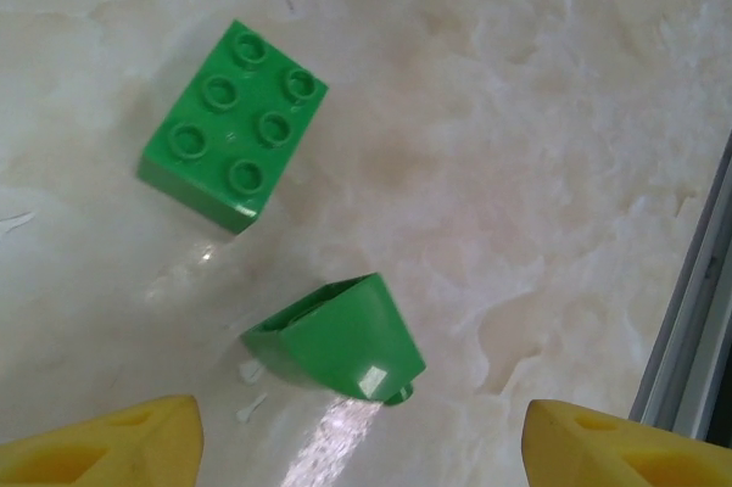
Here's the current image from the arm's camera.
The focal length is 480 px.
Operator: In a left-right flipped copy of this picture, which side would the flat six-stud green brick located at (232, 124) be on relative to the metal frame rail located at (709, 280), left or right?
Robot: right
Operator: If a visual-servo error is the flat six-stud green brick located at (232, 124)'s pixel position minus the metal frame rail located at (709, 280)'s, does the x part of that error point right or left?
Robot: left
Operator: Starting at the camera, which would the arm touch after the shorter straight move, the flat six-stud green brick located at (232, 124) or the metal frame rail located at (709, 280)?
Robot: the flat six-stud green brick
